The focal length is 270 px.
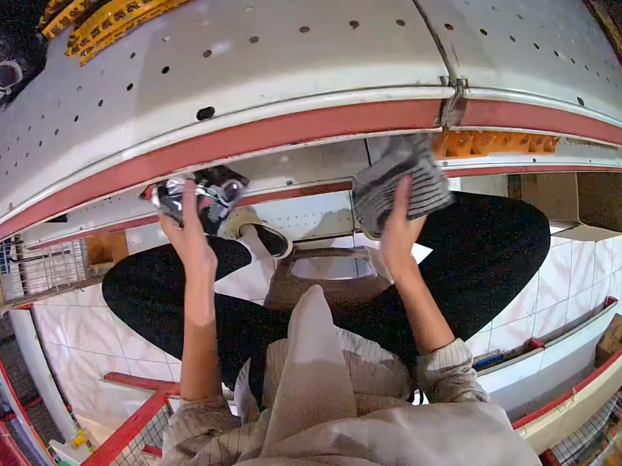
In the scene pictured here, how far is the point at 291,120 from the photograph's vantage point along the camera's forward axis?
0.396 ft

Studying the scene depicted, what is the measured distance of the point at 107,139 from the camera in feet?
0.365

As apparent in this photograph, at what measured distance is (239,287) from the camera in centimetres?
99.2

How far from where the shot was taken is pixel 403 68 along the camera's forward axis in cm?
10.6

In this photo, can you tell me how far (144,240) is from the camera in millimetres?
841

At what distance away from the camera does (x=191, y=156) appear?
0.131m

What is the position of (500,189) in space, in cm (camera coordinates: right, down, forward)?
(62.3, -14.2, 71.7)

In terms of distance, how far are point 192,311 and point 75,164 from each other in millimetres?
261

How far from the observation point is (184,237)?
1.043 feet

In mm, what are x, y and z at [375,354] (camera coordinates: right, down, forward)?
(107, 190, 391)

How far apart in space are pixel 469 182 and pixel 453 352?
0.595m

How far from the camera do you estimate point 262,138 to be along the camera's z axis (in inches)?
5.07

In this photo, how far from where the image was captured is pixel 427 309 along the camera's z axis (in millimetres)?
336

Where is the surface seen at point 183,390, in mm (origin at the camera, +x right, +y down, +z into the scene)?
(-174, 227, 307)

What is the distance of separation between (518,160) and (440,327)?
12.28 inches

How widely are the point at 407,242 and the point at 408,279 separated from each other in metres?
0.057

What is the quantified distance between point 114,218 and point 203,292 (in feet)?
0.912
